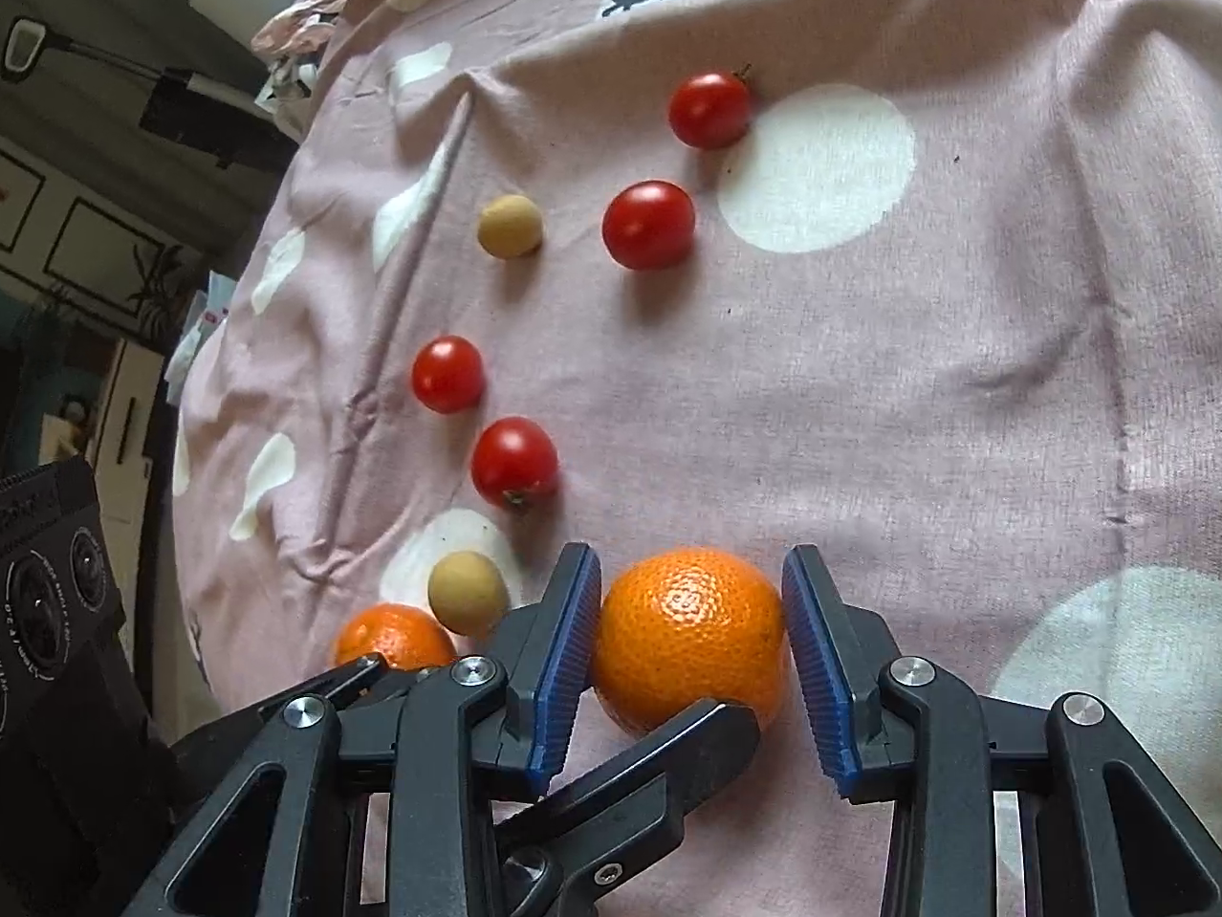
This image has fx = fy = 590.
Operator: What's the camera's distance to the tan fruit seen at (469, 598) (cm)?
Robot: 16.0 centimetres
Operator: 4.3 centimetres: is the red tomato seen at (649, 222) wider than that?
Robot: no
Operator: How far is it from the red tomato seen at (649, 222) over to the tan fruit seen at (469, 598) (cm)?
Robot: 12.6 centimetres
